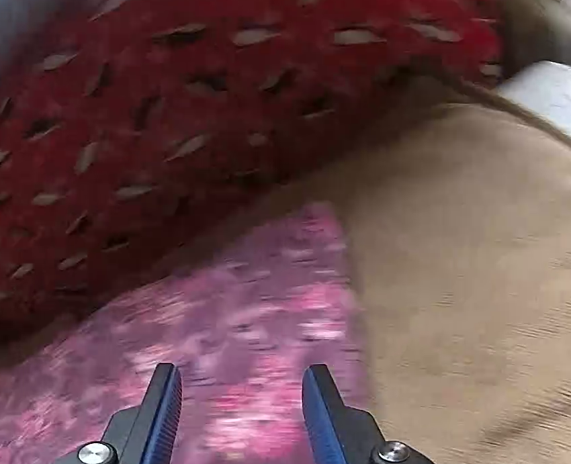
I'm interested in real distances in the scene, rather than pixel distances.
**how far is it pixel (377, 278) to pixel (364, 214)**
6.1 centimetres

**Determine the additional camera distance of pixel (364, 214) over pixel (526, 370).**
12.8 centimetres

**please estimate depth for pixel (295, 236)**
28.3 centimetres

